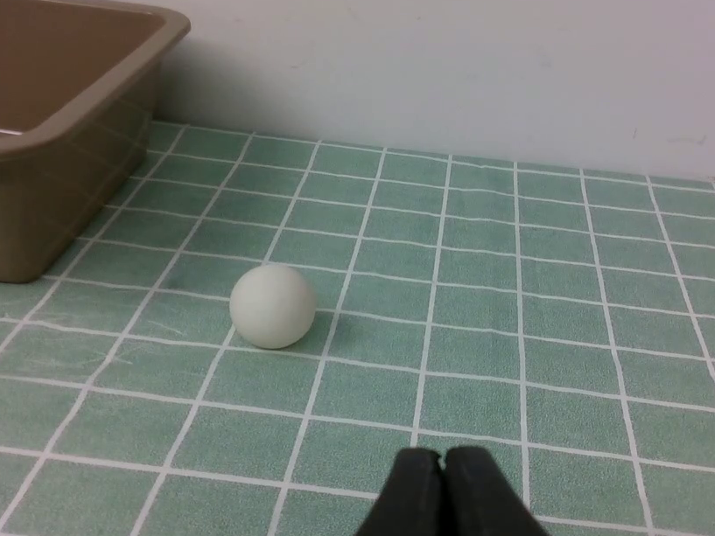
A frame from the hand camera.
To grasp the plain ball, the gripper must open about 4.1 centimeters.
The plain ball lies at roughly 36.3 centimeters from the camera.
